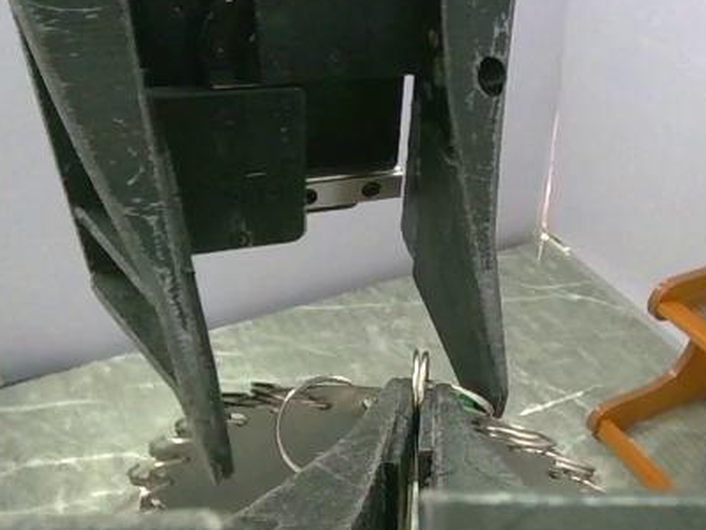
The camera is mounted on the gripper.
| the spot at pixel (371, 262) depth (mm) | 925 |
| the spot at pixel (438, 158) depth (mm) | 172 |
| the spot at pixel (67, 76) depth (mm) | 143 |
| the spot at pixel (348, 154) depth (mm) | 211 |
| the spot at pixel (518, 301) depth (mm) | 859 |
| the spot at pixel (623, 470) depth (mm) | 625 |
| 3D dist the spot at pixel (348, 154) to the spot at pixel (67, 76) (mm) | 87 |
